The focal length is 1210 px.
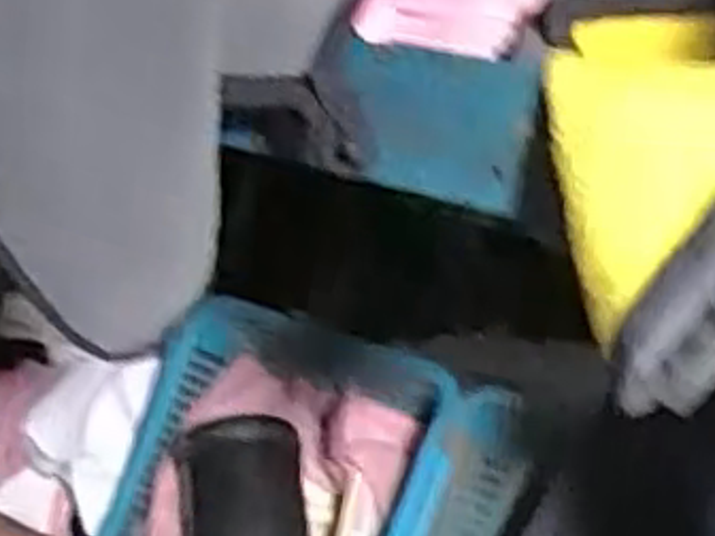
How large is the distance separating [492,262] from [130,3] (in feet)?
2.845

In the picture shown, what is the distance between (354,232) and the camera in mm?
1253

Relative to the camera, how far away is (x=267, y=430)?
800 mm

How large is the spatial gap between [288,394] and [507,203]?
587 millimetres

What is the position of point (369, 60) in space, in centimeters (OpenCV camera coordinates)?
(0.3, -5.4, 32.1)

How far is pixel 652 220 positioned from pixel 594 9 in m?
0.084

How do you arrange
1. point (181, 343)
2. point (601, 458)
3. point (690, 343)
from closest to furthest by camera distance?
point (690, 343), point (601, 458), point (181, 343)

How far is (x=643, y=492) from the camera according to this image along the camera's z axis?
2.367 ft

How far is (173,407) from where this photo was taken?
0.942m

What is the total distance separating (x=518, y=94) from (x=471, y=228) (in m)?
0.881

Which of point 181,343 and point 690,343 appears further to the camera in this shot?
point 181,343

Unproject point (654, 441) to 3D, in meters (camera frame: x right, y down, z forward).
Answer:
(0.180, 0.105, 0.718)

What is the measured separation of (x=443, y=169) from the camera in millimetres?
328

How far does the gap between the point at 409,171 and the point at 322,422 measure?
1.854 ft

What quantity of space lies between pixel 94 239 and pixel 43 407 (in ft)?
2.055

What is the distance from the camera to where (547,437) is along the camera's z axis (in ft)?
2.464

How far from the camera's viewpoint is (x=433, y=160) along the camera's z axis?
0.328 meters

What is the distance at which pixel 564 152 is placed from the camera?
11.25 inches

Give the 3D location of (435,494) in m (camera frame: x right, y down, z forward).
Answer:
(0.051, 0.148, 0.779)

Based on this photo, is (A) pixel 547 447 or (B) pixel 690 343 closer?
(B) pixel 690 343

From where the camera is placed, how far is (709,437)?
2.302 ft

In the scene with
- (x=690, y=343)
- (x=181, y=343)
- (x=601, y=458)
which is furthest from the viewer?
(x=181, y=343)
